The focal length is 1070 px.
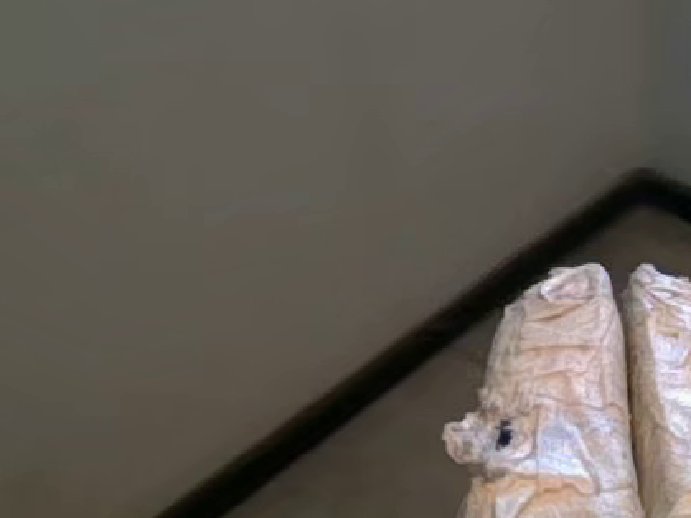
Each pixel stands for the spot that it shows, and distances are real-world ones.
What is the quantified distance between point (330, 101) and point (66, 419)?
0.359 metres

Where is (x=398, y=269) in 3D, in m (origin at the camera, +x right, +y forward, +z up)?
(0.057, 1.138, -0.013)

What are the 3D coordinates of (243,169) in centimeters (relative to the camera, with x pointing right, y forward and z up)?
(-8.5, 96.4, 7.5)

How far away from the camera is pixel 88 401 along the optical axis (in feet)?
3.110

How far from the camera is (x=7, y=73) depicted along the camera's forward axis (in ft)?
2.649

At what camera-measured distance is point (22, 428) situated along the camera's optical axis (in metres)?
0.914

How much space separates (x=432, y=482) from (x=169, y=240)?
0.351 metres

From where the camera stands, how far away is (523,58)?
1.141 metres

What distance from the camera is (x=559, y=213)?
1.285m

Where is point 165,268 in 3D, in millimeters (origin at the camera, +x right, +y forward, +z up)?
(-149, 950, -11)

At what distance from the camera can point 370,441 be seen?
1.127m

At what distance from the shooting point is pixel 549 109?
3.934 ft

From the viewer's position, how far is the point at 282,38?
3.090ft

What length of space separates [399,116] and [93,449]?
0.417m

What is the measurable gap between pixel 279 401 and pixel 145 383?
0.525 ft

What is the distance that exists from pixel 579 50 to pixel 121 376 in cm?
61.1

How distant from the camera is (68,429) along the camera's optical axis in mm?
942
